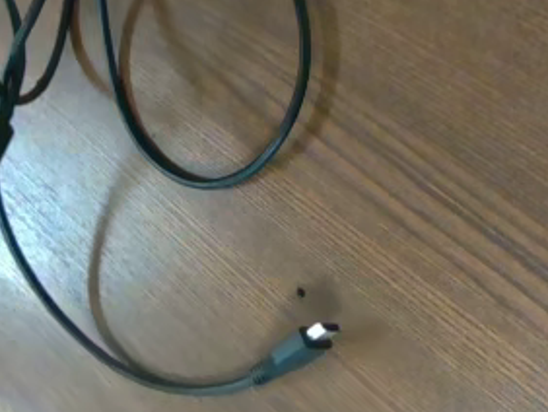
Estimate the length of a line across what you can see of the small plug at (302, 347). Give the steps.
Actual size: about 4.7 cm
Endpoints: (255, 371), (339, 329)
Size in the image = sqrt((339 - 255)^2 + (371 - 329)^2) = 94 px
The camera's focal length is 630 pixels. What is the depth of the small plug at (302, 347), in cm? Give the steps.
Distance = focal length * actual size / size in the image = 630 * 4.7 / 94 = 31.5 cm
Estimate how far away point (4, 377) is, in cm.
38.8
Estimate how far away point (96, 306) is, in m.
0.36
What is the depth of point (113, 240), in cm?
36.0
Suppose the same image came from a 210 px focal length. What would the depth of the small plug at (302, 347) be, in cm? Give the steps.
Distance = focal length * actual size / size in the image = 210 * 4.7 / 94 = 10.5 cm
